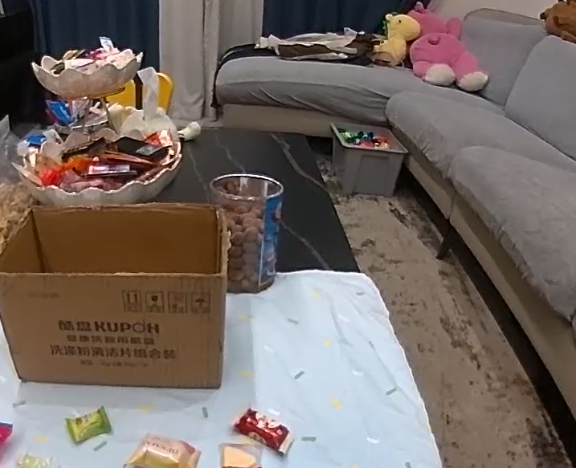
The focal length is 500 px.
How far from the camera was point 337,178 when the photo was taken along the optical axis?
2.053 m

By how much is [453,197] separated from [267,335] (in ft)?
3.651

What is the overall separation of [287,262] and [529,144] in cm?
129.7

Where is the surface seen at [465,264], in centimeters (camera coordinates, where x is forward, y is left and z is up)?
(160.8, -60.3, -8.4)

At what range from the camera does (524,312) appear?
1.109m

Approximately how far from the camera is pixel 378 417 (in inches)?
19.60

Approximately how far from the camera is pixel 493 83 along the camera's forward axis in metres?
2.236

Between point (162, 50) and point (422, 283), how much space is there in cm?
198.0

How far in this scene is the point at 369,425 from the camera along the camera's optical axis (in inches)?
19.16

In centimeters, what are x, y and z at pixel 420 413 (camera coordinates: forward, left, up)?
(50.9, -15.1, -19.0)

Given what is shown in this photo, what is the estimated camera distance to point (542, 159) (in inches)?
59.43

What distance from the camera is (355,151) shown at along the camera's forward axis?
1.921m

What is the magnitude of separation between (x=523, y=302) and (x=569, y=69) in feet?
4.046

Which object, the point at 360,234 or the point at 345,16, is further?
the point at 345,16

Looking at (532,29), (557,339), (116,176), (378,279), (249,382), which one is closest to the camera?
(249,382)

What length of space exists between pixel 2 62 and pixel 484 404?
252.3cm

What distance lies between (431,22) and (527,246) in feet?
6.518

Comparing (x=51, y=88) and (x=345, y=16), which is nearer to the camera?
(x=51, y=88)

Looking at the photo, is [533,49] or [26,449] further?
[533,49]

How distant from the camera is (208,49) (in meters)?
2.666

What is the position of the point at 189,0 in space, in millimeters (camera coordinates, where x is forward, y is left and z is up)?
(2524, 496, 1328)

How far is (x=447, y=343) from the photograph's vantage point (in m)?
1.252

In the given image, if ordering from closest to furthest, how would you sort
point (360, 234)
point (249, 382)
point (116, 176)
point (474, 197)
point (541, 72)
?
1. point (249, 382)
2. point (116, 176)
3. point (474, 197)
4. point (360, 234)
5. point (541, 72)
